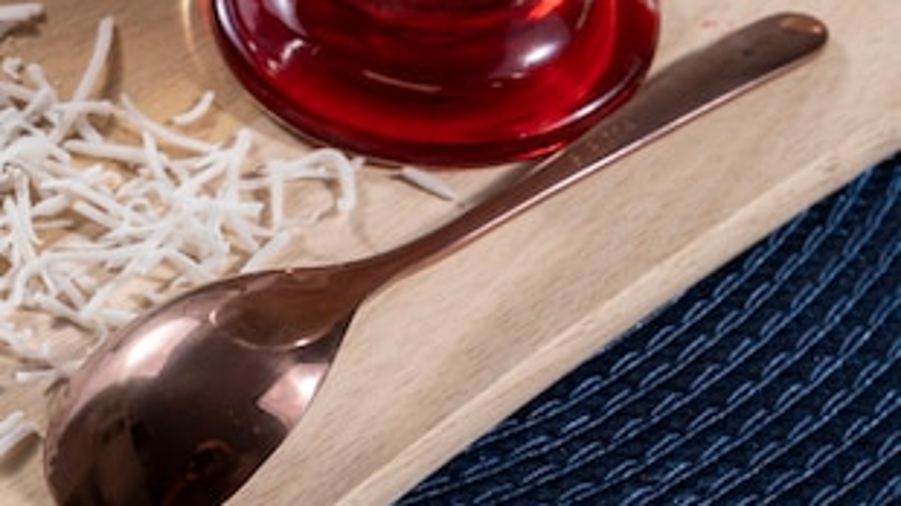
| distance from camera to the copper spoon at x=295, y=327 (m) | 0.500 |
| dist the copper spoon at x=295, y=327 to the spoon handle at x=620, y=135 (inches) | 2.4 |
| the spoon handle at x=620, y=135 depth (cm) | 53.4 |
